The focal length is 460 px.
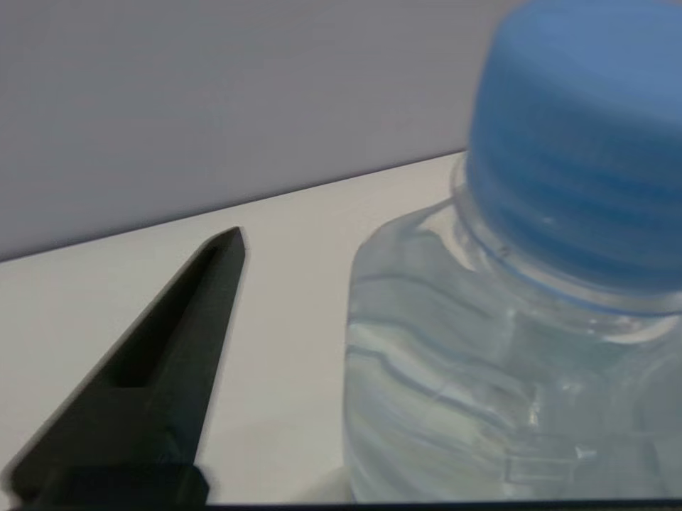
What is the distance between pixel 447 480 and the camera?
16.6cm

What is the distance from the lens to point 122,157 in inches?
9.60

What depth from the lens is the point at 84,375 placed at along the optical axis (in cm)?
21.1

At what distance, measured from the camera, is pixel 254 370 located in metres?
0.212

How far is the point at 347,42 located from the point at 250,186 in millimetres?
100

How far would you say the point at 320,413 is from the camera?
7.75 inches

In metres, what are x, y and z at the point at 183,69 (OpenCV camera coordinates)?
(-0.074, -0.088, 0.225)

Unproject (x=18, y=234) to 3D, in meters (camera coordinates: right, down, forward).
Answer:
(-0.164, -0.011, 0.252)

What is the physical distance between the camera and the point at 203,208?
0.283 m

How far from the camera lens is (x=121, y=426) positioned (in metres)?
0.069

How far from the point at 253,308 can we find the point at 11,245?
0.433 feet

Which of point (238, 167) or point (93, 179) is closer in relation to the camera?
point (93, 179)

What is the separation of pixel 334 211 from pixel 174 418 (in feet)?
0.711

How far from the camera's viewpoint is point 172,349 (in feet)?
0.274

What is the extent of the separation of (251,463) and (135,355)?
0.119 m

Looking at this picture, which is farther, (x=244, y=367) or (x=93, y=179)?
(x=93, y=179)

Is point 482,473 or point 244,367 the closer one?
point 482,473

